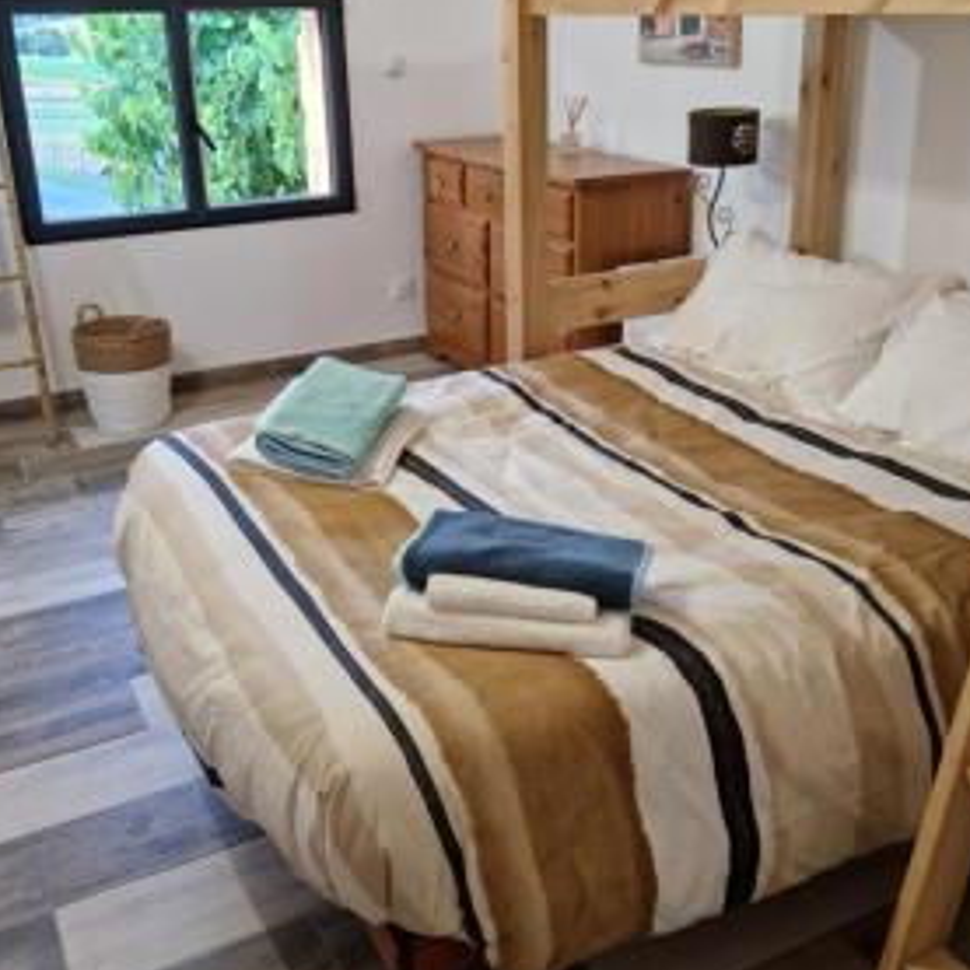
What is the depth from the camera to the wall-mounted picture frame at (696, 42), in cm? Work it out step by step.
Opposite edges: (638, 39), (742, 44)
Physical size parallel to the image plane ~ 37.9 cm
Size in the image = sqrt((742 - 638)**2 + (44 - 39)**2) = 104 px
Focal length ~ 1100 px
Distance = focal length * physical size / size in the image = 1100 * 37.9 / 104 = 400.9 cm
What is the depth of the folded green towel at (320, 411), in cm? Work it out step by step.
Opposite edges: (261, 411), (383, 442)
Physical size parallel to the image plane ~ 27.0 cm
Size in the image = sqrt((383 - 261)**2 + (442 - 411)**2) = 126 px
Distance = focal length * physical size / size in the image = 1100 * 27.0 / 126 = 235.7 cm
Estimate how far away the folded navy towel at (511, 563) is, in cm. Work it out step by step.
Opposite edges: (403, 549), (646, 572)
Physical size parallel to the image plane ~ 38.5 cm
Size in the image = sqrt((646 - 403)**2 + (572 - 549)**2) = 244 px
Distance = focal length * physical size / size in the image = 1100 * 38.5 / 244 = 173.6 cm
